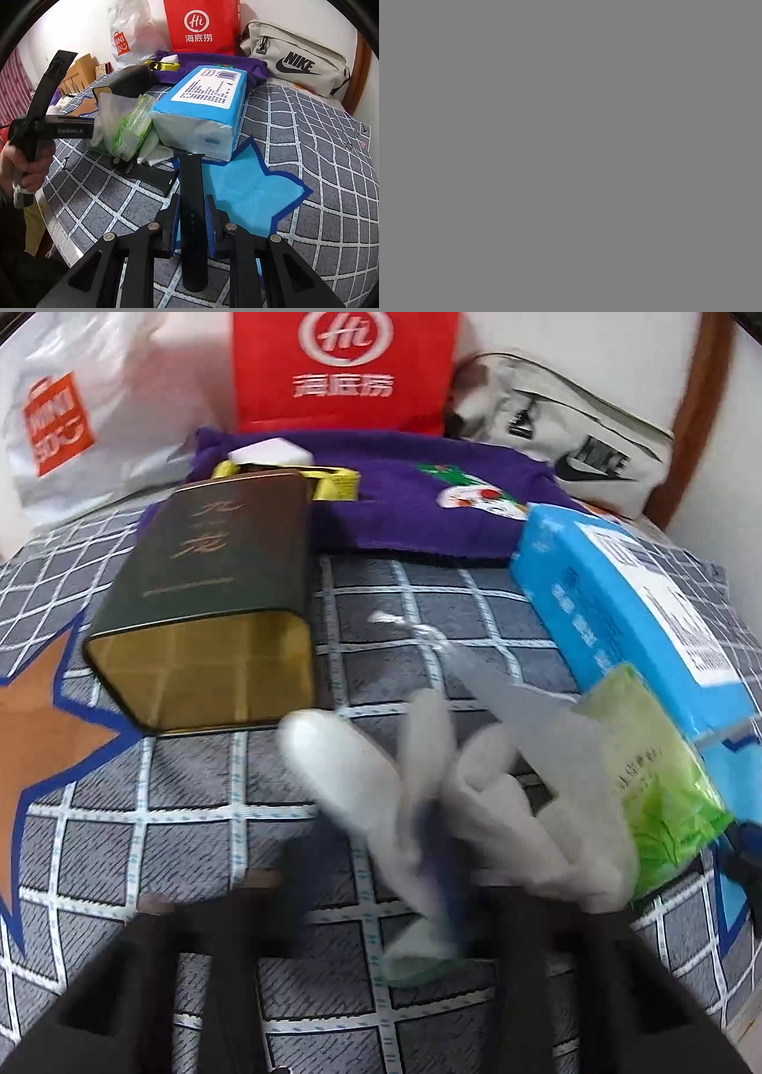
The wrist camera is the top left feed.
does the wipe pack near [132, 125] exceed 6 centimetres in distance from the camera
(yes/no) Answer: yes
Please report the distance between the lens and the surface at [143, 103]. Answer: about 16 centimetres
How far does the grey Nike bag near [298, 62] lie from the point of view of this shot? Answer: about 25 centimetres
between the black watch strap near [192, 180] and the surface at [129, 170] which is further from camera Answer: the surface at [129, 170]
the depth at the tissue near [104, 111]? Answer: about 15 centimetres
